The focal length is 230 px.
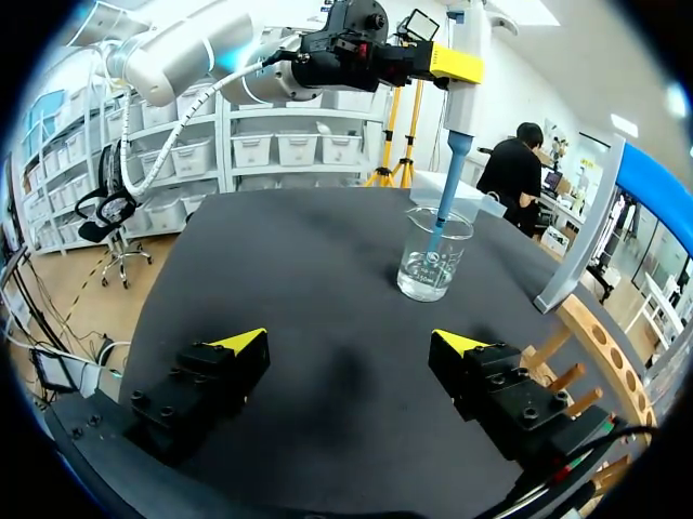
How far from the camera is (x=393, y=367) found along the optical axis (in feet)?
0.53

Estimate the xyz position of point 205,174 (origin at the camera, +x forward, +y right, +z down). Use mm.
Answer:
(1308, -1031, -554)

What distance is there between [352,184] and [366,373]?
6.507 ft

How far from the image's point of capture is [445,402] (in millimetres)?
135

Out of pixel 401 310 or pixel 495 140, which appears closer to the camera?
pixel 401 310

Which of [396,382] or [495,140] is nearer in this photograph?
[396,382]

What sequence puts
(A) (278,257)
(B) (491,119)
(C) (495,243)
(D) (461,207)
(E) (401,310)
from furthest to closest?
1. (B) (491,119)
2. (D) (461,207)
3. (C) (495,243)
4. (A) (278,257)
5. (E) (401,310)

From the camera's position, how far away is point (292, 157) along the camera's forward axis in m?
1.45

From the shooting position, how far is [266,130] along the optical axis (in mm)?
1609

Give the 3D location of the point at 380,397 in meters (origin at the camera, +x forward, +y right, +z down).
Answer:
(0.140, 0.021, 0.104)

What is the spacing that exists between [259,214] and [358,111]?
144.5 centimetres

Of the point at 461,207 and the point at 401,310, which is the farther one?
the point at 461,207

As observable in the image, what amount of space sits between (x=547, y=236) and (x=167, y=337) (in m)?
3.59

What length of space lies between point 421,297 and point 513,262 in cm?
22.2

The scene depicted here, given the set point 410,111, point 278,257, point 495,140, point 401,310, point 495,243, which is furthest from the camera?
point 495,140

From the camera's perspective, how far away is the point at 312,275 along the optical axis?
24.5 cm

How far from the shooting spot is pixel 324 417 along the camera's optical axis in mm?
123

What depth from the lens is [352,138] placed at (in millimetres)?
1479

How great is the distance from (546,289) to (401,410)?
9.81 inches

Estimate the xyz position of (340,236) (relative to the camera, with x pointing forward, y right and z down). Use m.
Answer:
(0.321, -0.015, -0.024)

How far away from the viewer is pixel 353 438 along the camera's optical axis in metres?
0.11

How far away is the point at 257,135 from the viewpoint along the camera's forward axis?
1.30 m

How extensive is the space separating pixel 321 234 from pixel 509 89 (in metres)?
3.54
